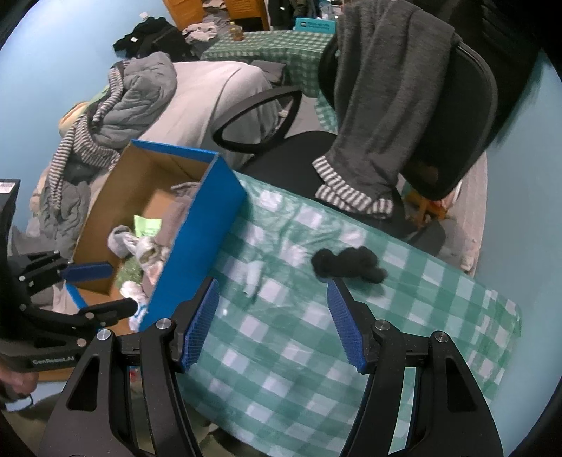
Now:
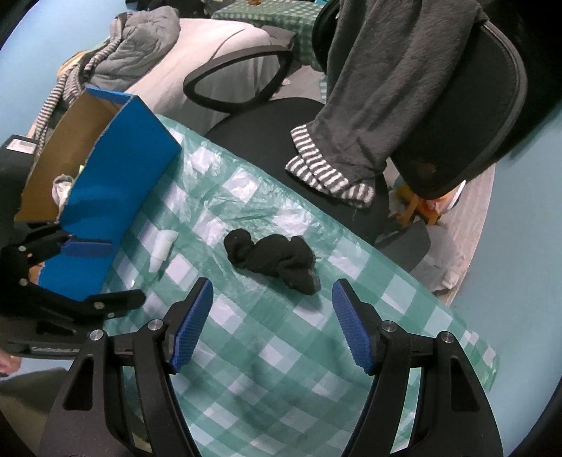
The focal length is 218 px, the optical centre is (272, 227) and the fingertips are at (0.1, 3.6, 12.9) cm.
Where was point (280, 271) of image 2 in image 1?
[360, 270]
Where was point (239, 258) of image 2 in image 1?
[326, 270]
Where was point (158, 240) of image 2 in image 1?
[250, 270]
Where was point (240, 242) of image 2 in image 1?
[327, 258]
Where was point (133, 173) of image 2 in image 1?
[217, 219]
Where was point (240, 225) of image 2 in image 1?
[316, 246]
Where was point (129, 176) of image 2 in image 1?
[214, 221]
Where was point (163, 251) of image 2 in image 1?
[256, 279]
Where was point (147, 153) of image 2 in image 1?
[226, 200]
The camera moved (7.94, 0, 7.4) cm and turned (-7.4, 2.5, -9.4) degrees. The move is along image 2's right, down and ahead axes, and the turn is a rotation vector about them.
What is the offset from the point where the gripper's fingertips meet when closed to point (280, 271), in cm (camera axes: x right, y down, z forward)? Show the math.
Same point in image 1: (360, 270)
Lens distortion: too large to triangulate
Estimated depth ~ 17.3 cm
Right of the camera = (x - centre x) * depth / focal length = (280 - 272) * 17.3 / 218 = 0.6 cm
Down from the camera = (y - centre y) * depth / focal length = (271 - 227) * 17.3 / 218 = 3.5 cm
Offset = (right, down, depth) - fingertips = (0.6, 3.5, 17.3) - (0.1, 3.6, 12.9) = (0.5, -0.1, 4.4) cm
Between the fingers? no
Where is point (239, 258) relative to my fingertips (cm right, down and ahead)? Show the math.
Same point in image 1: (326, 270)
Lens distortion: small
Without the rotation = (326, 270) rotated by (7.4, -2.5, 9.4) degrees = (310, 248)
Parallax in x = 310 - 239 = 71 px
Pixels from centre = 310 - 272 = 38 px
Depth = (focal length * move right - pixels from centre * move ahead) / parallax = (218 * 7.94 - 38 * 7.4) / 71 = (1730.92 - 281.2) / 71 = 1449.72 / 71 = 20.4 cm
Right of the camera = (x - centre x) * depth / focal length = (239 - 272) * 20.4 / 218 = -3.1 cm
Down from the camera = (y - centre y) * depth / focal length = (258 - 227) * 20.4 / 218 = 2.9 cm
Offset = (right, down, depth) - fingertips = (-3.1, 2.9, 20.4) - (0.1, 3.6, 12.9) = (-3.2, -0.7, 7.5) cm
Between the fingers? no
